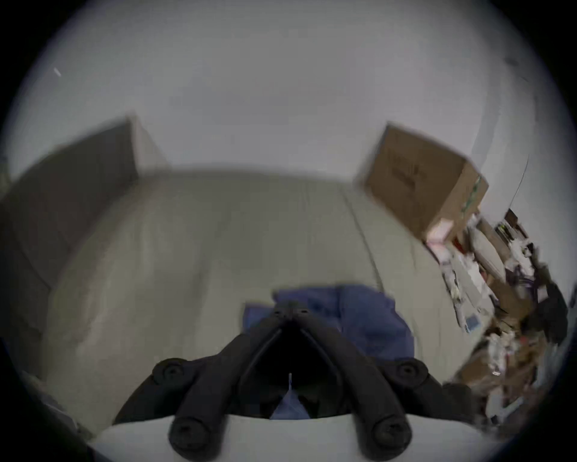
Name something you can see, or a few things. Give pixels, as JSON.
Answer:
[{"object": "shirt", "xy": [368, 321]}]

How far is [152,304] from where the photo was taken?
0.902 ft

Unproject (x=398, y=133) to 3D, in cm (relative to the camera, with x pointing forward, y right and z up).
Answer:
(79.0, 67.2, 59.9)

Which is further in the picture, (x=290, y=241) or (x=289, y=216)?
(x=289, y=216)

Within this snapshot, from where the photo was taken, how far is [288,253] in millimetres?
480

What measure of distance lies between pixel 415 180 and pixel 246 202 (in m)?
0.854

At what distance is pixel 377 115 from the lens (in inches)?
31.64

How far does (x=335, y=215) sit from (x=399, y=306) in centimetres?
43.2

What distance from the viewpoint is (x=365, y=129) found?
2.848 feet

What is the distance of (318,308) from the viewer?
360mm

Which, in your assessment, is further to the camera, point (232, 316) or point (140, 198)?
point (140, 198)

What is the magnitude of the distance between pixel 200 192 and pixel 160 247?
1.086 ft

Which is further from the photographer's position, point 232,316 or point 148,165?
point 148,165

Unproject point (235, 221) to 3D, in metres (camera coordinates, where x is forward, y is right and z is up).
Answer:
(0.542, -0.175, 0.034)

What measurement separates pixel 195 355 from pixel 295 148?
0.988m

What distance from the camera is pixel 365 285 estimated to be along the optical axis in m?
0.437

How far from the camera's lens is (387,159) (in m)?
0.916

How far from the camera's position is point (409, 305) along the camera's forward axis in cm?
40.5
